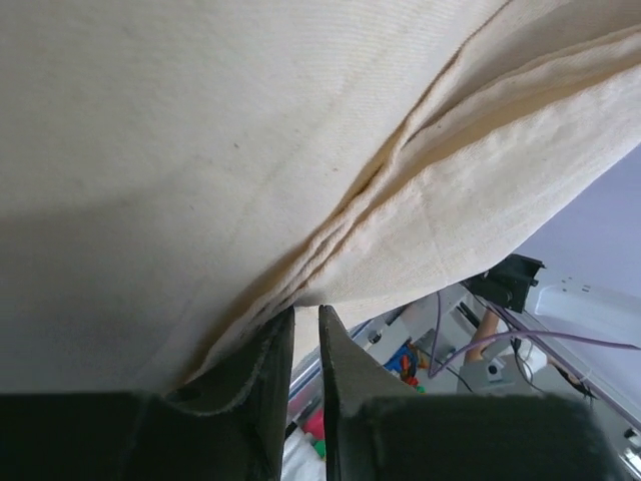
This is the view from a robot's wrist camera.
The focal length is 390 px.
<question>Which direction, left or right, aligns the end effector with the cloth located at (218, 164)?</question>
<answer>left</answer>
